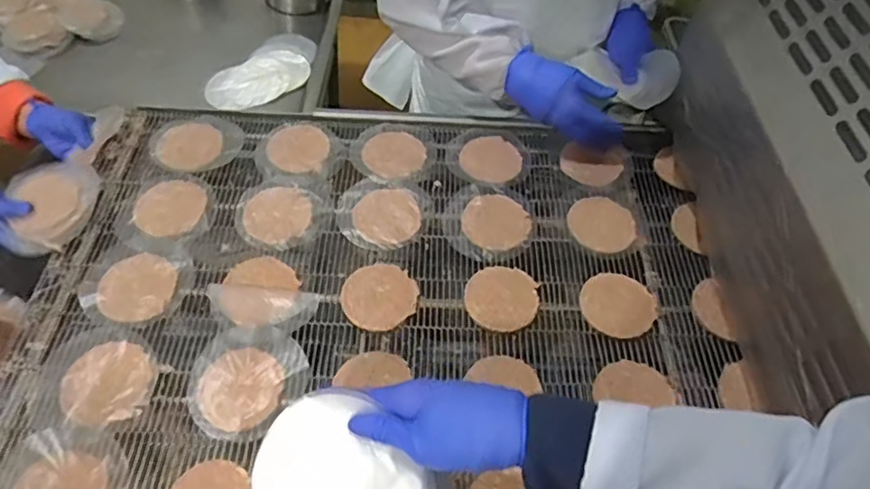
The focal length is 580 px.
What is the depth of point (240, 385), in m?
0.60
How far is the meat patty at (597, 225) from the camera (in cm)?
74.7
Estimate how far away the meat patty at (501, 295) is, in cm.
68.0
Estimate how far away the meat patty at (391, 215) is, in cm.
74.5
